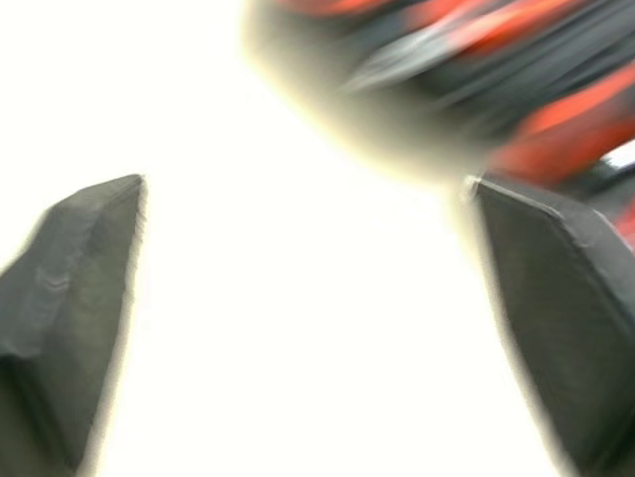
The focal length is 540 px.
Between pixel <593, 229> and pixel <566, 23>, the one that comes first in depth is pixel <593, 229>.
Relative to the camera, pixel <552, 240> sits at a depth of 74 millimetres.
The distance from the camera to pixel <598, 402> is 67 millimetres.
The photo places pixel <553, 370> at a depth of 75 millimetres.
Looking through the camera, pixel <113, 293> is about 76 millimetres away.
The 3D distance between pixel <552, 240> and pixel <593, 229> comes to 5 millimetres.
From the lens, pixel <525, 299> is about 82 millimetres away.
